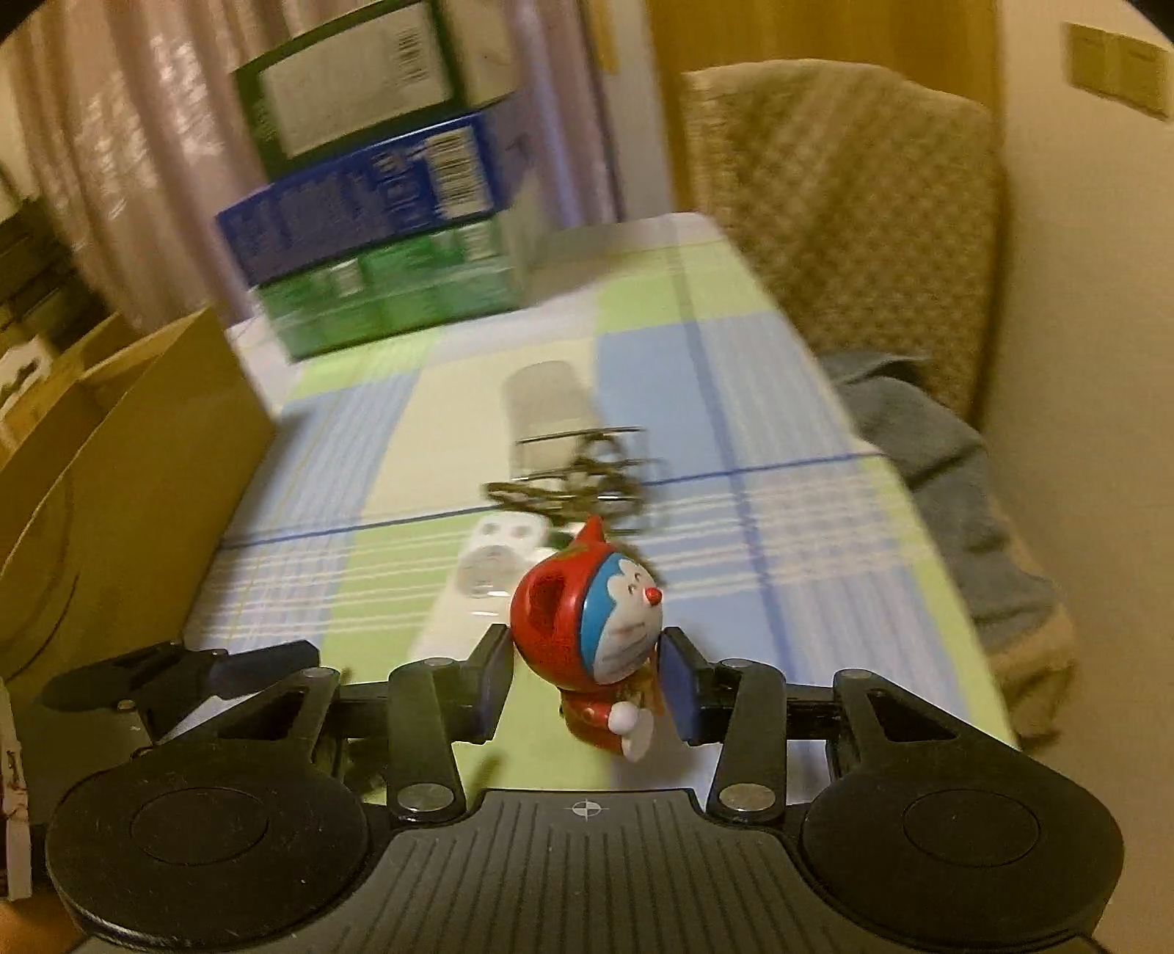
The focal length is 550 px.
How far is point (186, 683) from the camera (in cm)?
16.2
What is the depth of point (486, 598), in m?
0.250
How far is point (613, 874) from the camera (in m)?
0.046
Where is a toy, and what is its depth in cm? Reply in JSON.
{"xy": [585, 614], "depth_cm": 12.4}
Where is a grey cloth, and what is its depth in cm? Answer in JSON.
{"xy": [935, 452], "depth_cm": 53.8}
